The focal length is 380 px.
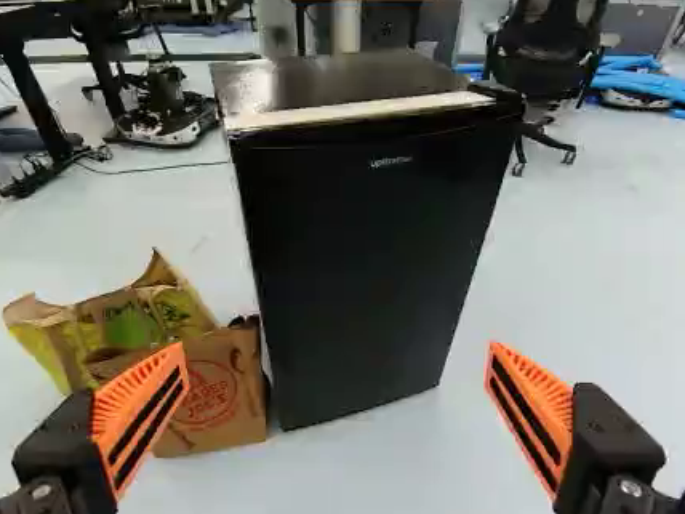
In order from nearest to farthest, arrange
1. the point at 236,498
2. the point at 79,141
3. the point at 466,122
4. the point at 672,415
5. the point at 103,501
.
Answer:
the point at 103,501 → the point at 466,122 → the point at 236,498 → the point at 672,415 → the point at 79,141

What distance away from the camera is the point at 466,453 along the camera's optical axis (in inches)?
37.26

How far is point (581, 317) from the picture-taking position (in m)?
1.30

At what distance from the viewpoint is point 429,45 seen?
3.13 meters

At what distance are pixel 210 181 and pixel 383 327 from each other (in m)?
1.51

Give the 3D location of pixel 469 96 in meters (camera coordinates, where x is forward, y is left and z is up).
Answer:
(0.616, -0.201, 0.253)

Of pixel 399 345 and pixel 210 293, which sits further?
pixel 210 293

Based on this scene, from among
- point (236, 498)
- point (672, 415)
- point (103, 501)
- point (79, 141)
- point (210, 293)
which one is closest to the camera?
point (103, 501)

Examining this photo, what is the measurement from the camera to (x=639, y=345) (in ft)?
3.98

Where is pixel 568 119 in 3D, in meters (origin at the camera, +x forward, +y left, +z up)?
(2.747, -1.594, 0.968)

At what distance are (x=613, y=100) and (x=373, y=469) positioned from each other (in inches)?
126.04

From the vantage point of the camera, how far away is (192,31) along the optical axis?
4808 mm

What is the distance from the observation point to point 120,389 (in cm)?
13.6

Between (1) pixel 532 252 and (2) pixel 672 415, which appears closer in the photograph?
(2) pixel 672 415

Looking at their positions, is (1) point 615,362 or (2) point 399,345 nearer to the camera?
(2) point 399,345

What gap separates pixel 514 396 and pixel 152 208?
1.93 m

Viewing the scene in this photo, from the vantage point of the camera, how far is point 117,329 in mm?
1018

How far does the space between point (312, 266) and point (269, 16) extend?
316.6 centimetres

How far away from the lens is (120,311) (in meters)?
1.00

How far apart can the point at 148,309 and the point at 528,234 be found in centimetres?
148.6

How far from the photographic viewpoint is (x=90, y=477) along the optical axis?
0.11 meters

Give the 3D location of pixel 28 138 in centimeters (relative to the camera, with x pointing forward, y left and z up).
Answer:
(239.3, 201.0, 75.8)

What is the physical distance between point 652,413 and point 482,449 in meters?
0.50
